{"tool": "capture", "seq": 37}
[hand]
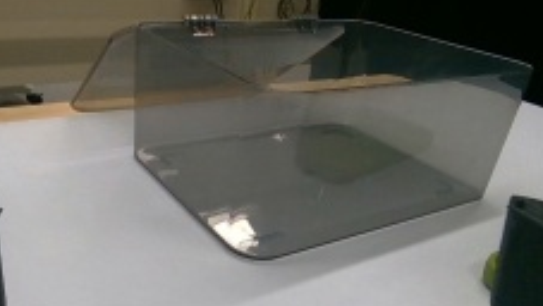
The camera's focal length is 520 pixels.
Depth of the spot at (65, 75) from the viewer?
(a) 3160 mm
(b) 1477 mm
(b)

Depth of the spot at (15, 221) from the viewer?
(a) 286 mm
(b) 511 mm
(a)

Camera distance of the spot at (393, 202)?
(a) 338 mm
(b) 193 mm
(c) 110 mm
(a)

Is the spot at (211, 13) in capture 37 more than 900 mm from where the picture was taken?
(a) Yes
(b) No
(a)

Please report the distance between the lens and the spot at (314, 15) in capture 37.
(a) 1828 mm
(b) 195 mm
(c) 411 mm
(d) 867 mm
(a)

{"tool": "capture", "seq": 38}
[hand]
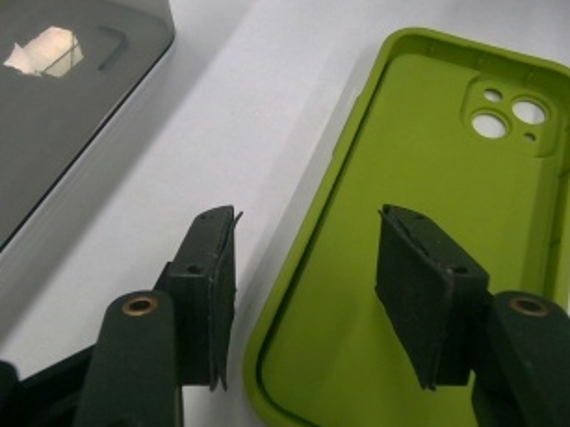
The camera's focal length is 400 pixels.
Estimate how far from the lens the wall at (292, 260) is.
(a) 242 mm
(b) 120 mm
(b)

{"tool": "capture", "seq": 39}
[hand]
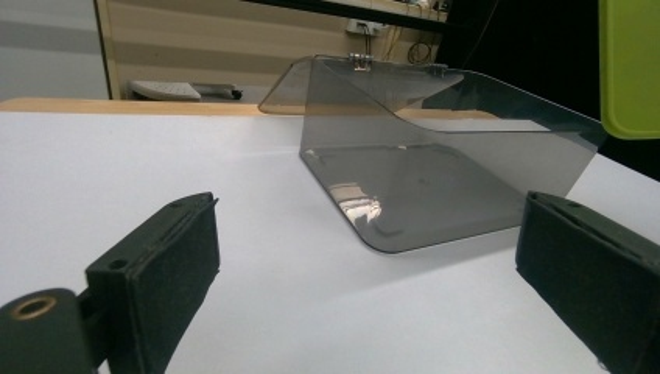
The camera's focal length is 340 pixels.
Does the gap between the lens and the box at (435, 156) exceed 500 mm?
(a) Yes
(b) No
(b)

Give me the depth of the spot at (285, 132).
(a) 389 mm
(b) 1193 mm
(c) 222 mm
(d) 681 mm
(a)

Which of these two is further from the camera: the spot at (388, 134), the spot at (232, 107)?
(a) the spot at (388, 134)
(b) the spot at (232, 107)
(b)

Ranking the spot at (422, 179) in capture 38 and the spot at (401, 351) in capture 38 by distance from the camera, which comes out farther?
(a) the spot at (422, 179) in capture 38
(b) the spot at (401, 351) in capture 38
(a)

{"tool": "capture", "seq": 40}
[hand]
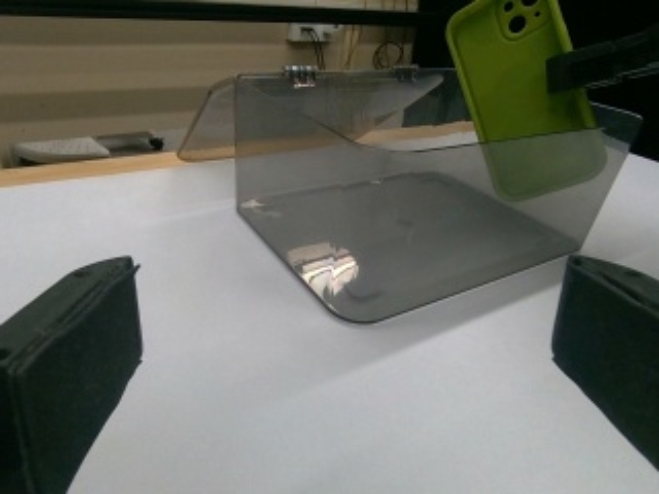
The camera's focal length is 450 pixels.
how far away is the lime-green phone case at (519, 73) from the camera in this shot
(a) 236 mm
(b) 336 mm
(b)

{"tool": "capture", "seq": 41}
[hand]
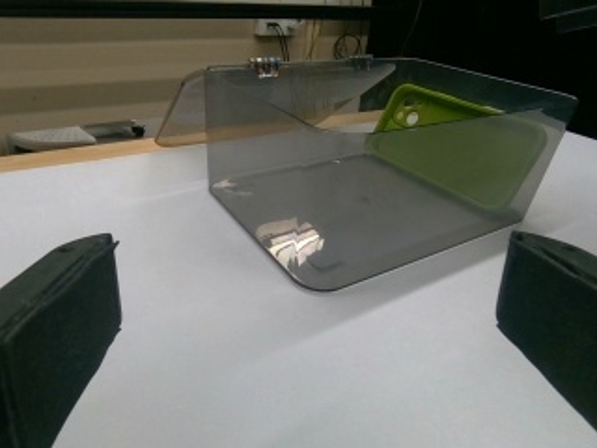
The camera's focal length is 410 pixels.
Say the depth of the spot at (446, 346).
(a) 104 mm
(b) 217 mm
(b)

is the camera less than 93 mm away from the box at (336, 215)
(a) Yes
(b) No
(b)

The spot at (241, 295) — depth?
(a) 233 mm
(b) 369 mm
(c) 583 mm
(a)

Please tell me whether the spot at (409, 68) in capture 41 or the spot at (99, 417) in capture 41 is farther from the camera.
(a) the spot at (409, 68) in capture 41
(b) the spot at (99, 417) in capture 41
(a)

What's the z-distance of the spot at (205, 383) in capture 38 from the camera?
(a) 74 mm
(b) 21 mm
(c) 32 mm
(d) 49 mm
(a)

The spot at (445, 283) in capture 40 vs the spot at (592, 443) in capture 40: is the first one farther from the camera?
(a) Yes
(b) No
(a)

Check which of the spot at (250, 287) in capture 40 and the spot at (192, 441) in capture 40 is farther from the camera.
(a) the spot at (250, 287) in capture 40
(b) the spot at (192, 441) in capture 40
(a)

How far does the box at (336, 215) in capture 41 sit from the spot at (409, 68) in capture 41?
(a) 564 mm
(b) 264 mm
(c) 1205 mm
(b)

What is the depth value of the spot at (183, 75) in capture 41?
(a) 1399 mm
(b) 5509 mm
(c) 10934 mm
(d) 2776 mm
(a)

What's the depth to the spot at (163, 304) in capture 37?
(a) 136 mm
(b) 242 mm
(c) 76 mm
(b)

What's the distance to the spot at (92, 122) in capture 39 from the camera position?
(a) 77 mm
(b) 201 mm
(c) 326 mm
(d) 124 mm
(c)

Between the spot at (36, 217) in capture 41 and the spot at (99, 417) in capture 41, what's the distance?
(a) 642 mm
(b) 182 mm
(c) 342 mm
(b)

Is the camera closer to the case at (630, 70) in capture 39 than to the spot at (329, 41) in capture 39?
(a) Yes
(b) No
(a)

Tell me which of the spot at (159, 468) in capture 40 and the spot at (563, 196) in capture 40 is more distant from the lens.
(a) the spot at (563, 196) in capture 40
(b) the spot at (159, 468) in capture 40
(a)

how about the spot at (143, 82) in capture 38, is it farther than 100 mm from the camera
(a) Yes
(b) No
(a)

